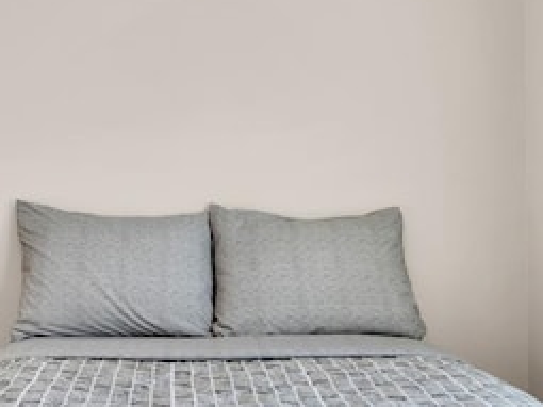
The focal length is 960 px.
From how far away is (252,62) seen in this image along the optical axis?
3250 mm

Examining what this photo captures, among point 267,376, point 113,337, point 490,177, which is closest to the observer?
point 267,376

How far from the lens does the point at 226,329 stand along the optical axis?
9.68 ft

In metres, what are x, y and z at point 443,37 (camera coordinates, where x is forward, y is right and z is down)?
(3.34, 0.58, -0.57)

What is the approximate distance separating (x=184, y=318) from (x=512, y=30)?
1.51 metres

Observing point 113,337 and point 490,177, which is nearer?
point 113,337

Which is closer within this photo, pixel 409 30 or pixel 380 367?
pixel 380 367

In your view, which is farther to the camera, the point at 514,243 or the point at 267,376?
the point at 514,243

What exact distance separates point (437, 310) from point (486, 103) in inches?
28.6

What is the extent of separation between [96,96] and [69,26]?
256 millimetres

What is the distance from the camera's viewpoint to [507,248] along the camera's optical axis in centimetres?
340

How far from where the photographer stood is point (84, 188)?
10.4ft

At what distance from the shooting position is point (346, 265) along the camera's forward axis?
303 centimetres

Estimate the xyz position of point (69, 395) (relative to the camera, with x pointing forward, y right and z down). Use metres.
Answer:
(2.15, -0.46, 0.44)

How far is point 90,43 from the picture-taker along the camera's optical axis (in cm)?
318

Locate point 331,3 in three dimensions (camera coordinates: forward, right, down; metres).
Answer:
(3.28, 0.20, -0.68)

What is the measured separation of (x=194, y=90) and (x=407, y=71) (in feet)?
2.39

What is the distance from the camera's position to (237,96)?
10.6 feet

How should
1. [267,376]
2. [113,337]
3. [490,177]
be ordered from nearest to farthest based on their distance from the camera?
[267,376] → [113,337] → [490,177]

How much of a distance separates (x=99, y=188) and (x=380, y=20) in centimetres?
111

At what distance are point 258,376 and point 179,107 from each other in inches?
44.5

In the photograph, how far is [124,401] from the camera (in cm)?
213

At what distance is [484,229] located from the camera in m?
3.38
